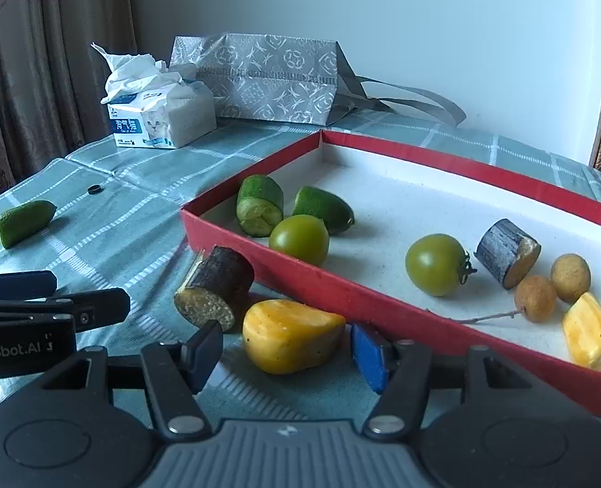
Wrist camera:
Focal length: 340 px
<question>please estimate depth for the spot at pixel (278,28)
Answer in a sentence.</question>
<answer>The spot at pixel (278,28) is at a depth of 68.9 centimeters.</answer>
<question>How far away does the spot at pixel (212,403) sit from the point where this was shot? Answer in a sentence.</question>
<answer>The depth of the spot at pixel (212,403) is 14.0 centimeters.</answer>
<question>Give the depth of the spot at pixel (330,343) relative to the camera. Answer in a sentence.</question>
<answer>From where the picture was taken, the spot at pixel (330,343) is about 15.2 centimeters away.</answer>
